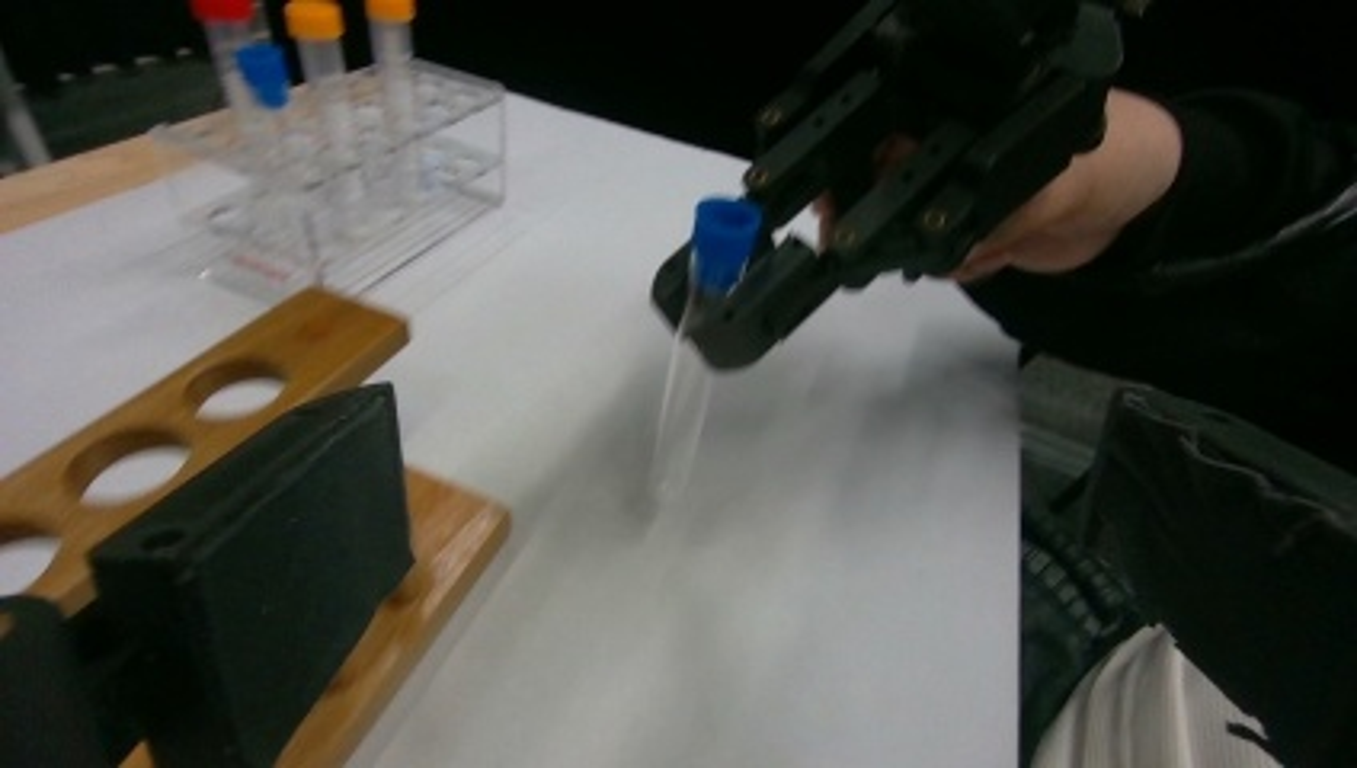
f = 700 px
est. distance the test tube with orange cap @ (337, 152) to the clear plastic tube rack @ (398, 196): 0.052 m
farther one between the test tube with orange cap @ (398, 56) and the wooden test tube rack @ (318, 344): the test tube with orange cap
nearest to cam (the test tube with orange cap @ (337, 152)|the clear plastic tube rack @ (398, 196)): the test tube with orange cap
